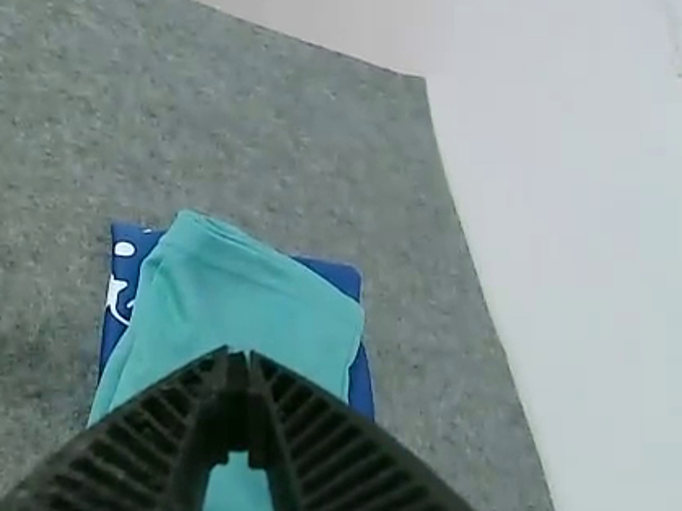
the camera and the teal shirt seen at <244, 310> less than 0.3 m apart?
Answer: no
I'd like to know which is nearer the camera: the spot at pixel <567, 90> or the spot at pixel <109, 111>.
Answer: the spot at pixel <109, 111>
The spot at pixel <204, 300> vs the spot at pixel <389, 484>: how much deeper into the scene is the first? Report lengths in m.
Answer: roughly 0.315 m
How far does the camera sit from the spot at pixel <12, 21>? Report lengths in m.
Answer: roughly 0.479 m
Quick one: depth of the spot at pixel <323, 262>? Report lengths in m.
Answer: roughly 0.506 m
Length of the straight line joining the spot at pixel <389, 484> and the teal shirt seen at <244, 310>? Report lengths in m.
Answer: roughly 0.333 m
